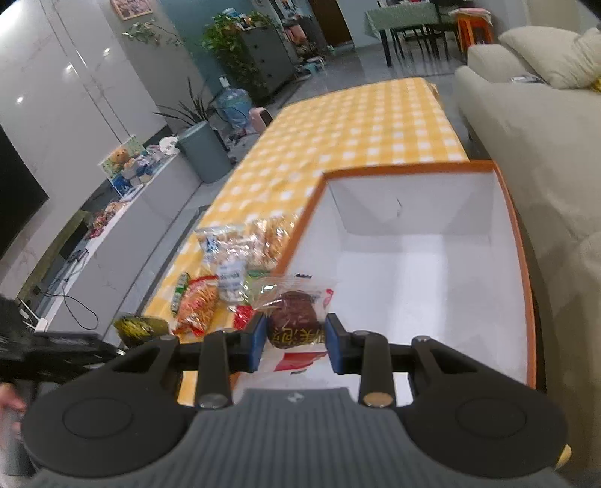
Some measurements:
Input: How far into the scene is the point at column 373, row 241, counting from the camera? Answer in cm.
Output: I'd estimate 37.6 centimeters.
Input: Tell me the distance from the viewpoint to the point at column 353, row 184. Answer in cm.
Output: The depth is 33.1 centimeters.
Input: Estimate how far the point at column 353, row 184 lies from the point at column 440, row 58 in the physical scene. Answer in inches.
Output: Straight line: 131.5 inches.
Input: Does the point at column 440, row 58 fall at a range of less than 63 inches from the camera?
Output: No.
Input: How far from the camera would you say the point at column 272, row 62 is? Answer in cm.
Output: 286.9 centimeters or so.
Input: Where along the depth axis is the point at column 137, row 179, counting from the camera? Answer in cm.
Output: Close to 153.3 centimeters.
